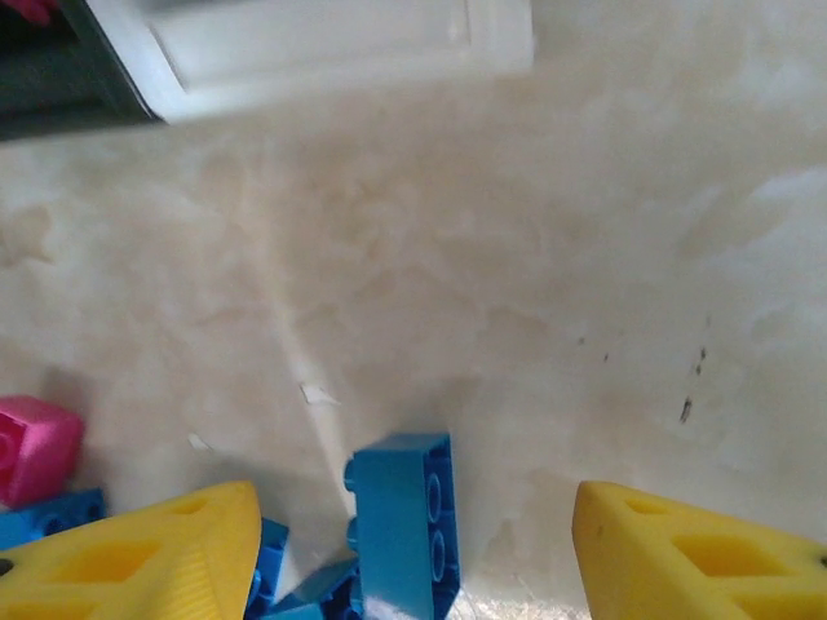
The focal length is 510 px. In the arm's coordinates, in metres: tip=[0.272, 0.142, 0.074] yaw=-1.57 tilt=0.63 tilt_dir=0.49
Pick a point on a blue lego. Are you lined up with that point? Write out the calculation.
Blue lego: pixel (401, 478)
Where the gripper would land if it went straight down: (485, 450)
Offset right in the image ≈ -0.016 m
Offset up in the image ≈ -0.004 m
Image right, in the arm's axes = (cos(yaw), sin(yaw)) = (cos(-1.57), sin(-1.57)) = (0.001, -1.000)
Image up, in the arm's axes = (-sin(yaw), cos(yaw)) = (1.000, 0.001)
Move = offset right × image right + offset up × image up = -0.016 × (0.001, -1.000) + (-0.004) × (1.000, 0.001) = (-0.004, 0.016) m
New position = tip + move = (0.272, 0.142) + (-0.004, 0.016) = (0.268, 0.158) m
Length of the move = √((-0.004)² + 0.016²) = 0.016 m
Lined up (within 0.02 m)? 0.016 < 0.02, so yes
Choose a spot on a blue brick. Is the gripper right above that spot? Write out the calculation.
Blue brick: pixel (326, 594)
Where the gripper would land if it went straight down: (485, 450)
Offset right in the image ≈ -0.040 m
Offset up in the image ≈ -0.038 m
Image right, in the arm's axes = (cos(yaw), sin(yaw)) = (cos(-1.57), sin(-1.57)) = (0.001, -1.000)
Image up, in the arm's axes = (-sin(yaw), cos(yaw)) = (1.000, 0.001)
Move = offset right × image right + offset up × image up = -0.040 × (0.001, -1.000) + (-0.038) × (1.000, 0.001) = (-0.038, 0.040) m
New position = tip + move = (0.272, 0.142) + (-0.038, 0.040) = (0.234, 0.182) m
Length of the move = √((-0.038)² + 0.040²) = 0.055 m
Lined up (within 0.02 m)? 0.055 ≥ 0.02, so no
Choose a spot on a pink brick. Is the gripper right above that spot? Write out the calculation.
Pink brick: pixel (41, 433)
Where the gripper would land if it went straight down: (485, 450)
Offset right in the image ≈ -0.160 m
Offset up in the image ≈ 0.000 m
Image right, in the arm's axes = (cos(yaw), sin(yaw)) = (cos(-1.57), sin(-1.57)) = (0.001, -1.000)
Image up, in the arm's axes = (-sin(yaw), cos(yaw)) = (1.000, 0.001)
Move = offset right × image right + offset up × image up = -0.160 × (0.001, -1.000) + 0.000 × (1.000, 0.001) = (0.000, 0.160) m
New position = tip + move = (0.272, 0.142) + (0.000, 0.160) = (0.272, 0.302) m
Length of the move = √(0.000² + 0.160²) = 0.160 m
Lined up (within 0.02 m)? 0.160 ≥ 0.02, so no
